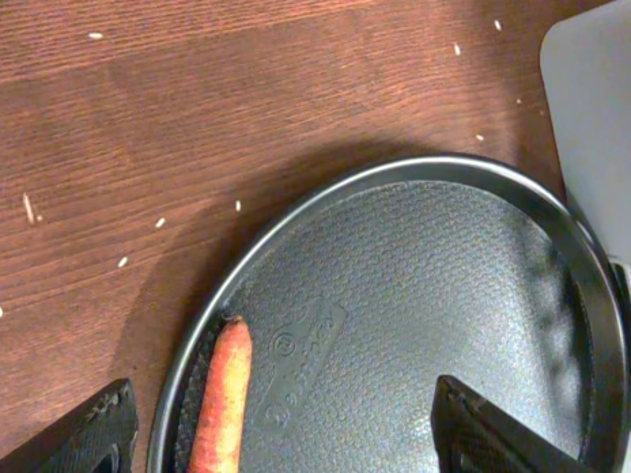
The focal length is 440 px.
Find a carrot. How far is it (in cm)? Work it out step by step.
Pixel: (222, 408)
Endpoints: (202, 401), (246, 406)
Apparent span = √((246 - 202)² + (406 - 401)²) = 44 px
Physical span ≈ 2.3 cm
Depth = focal length × physical span / apparent span = 440 × 2.3 / 44 = 23.0 cm
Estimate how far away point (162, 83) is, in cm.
23.3
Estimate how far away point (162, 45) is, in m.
0.23
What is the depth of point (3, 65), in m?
0.21
